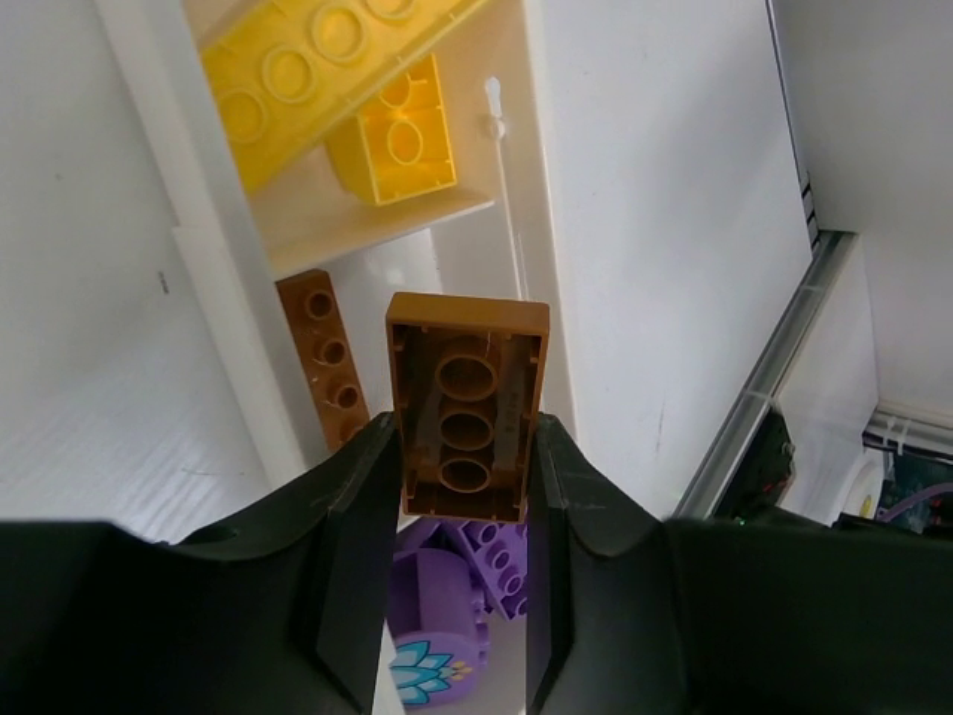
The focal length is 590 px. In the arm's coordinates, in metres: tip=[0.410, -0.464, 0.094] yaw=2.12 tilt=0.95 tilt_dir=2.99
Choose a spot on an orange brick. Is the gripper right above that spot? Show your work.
Orange brick: at (465, 391)
Where the gripper would land: (341, 385)
Offset right in the picture ≈ -0.013 m, ignoring height (the point only appears right of the landing spot because of the viewpoint)
Offset up in the picture ≈ 0.016 m
Picture right, in the arm's axes = (cos(yaw), sin(yaw)) = (cos(2.12), sin(2.12)) = (-0.522, 0.853)
Picture up, in the arm's axes = (-sin(yaw), cos(yaw)) = (-0.853, -0.522)
Move = offset right × picture right + offset up × picture up = -0.013 × (-0.522, 0.853) + 0.016 × (-0.853, -0.522) = (-0.007, -0.019) m
New position = tip + move = (0.410, -0.464) + (-0.007, -0.019) = (0.403, -0.483) m
Length of the move = √((-0.007)² + (-0.019)²) = 0.02025 m
Lined up (within 0.02 m)? 0.02025 ≥ 0.02, so no
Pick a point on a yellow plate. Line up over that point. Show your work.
Yellow plate: at (306, 61)
Where the gripper would land: (341, 385)
Offset right in the picture ≈ -0.019 m
Offset up in the picture ≈ 0.090 m
Picture right, in the arm's axes = (cos(yaw), sin(yaw)) = (cos(2.12), sin(2.12)) = (-0.522, 0.853)
Picture up, in the arm's axes = (-sin(yaw), cos(yaw)) = (-0.853, -0.522)
Move = offset right × picture right + offset up × picture up = -0.019 × (-0.522, 0.853) + 0.090 × (-0.853, -0.522) = (-0.067, -0.063) m
New position = tip + move = (0.410, -0.464) + (-0.067, -0.063) = (0.343, -0.527) m
Length of the move = √((-0.067)² + (-0.063)²) = 0.092 m
Lined up already (within 0.02 m)? 0.092 ≥ 0.02, so no
